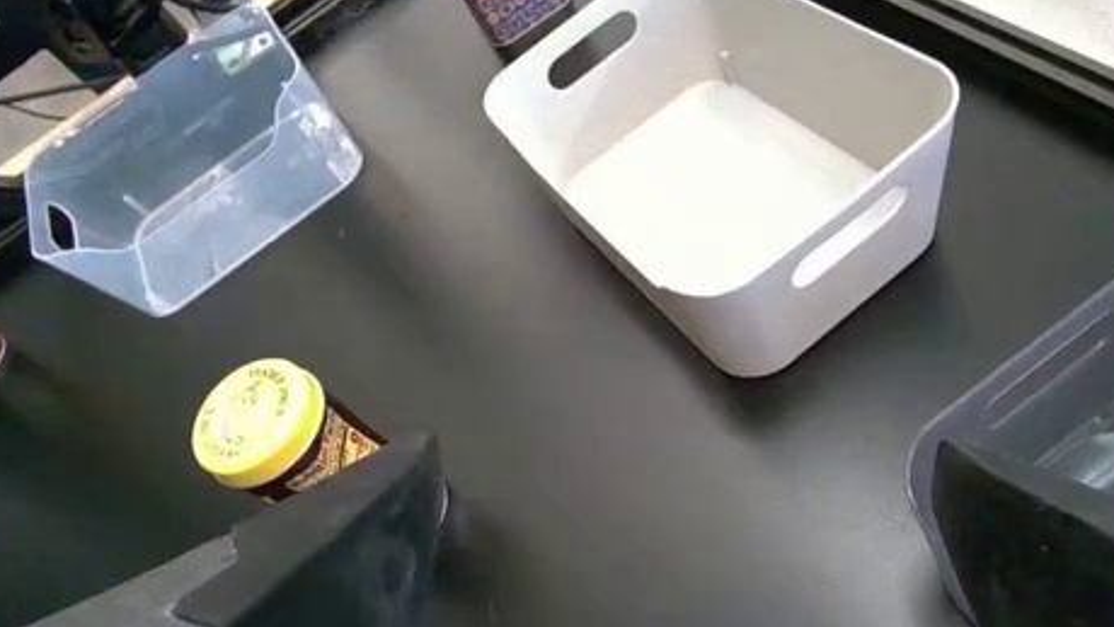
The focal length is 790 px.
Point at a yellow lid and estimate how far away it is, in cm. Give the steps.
Pixel: (260, 412)
Opposite edges: (214, 476), (300, 369)
Span in pixels = √((300 - 214)² + (476 - 369)²) = 137 px
Real span ≈ 4.8 cm
Depth = focal length × real span / span in pixels = 790 × 4.8 / 137 = 27.7 cm
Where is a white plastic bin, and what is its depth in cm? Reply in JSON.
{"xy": [739, 148], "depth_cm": 43.4}
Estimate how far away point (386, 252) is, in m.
0.49
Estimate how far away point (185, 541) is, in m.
0.42
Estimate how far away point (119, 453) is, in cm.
47.5
